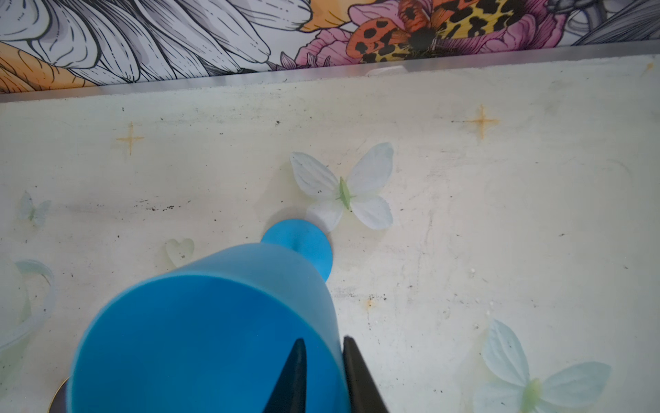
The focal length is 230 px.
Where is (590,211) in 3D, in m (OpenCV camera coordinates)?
(0.242, -0.006, 0.209)

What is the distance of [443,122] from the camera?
0.227 m

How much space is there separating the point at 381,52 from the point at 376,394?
0.913 ft

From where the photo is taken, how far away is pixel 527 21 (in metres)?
0.209

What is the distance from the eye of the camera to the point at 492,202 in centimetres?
21.9

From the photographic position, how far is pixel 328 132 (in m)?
0.240

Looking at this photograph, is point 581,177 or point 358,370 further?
point 581,177

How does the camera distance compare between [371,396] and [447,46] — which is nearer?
[371,396]

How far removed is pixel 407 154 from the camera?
0.754ft

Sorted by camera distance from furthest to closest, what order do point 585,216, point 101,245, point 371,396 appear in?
point 101,245 → point 585,216 → point 371,396

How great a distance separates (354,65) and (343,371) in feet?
0.883

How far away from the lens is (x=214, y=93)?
0.256 meters

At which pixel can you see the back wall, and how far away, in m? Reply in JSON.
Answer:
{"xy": [321, 76], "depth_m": 0.244}

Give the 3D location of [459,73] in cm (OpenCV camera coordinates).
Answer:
(13.4, -13.3, 22.7)

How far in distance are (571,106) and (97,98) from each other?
1.645ft

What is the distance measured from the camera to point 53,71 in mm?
269

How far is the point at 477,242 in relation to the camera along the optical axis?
0.219 metres

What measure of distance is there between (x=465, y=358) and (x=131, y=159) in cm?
40.2
